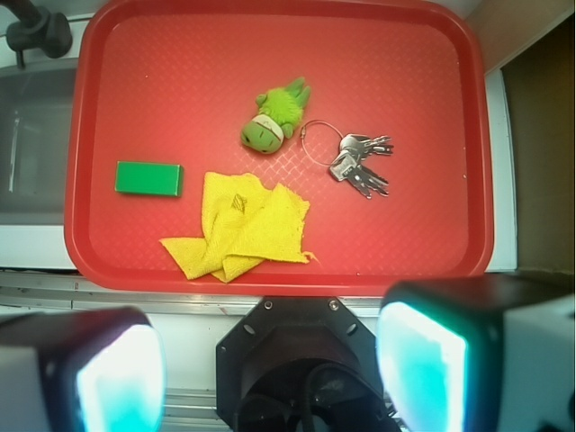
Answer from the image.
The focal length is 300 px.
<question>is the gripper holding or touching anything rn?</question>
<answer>No, the gripper is empty and isn't touching anything.</answer>
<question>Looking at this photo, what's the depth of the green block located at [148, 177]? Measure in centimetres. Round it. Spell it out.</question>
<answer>Twenty-seven centimetres</answer>
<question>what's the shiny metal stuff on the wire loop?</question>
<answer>It's a bunch of keys on a key ring.</answer>
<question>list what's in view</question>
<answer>red tray, green plush toy, keys on a ring, green block, yellow cloth, gripper, sink with faucet</answer>
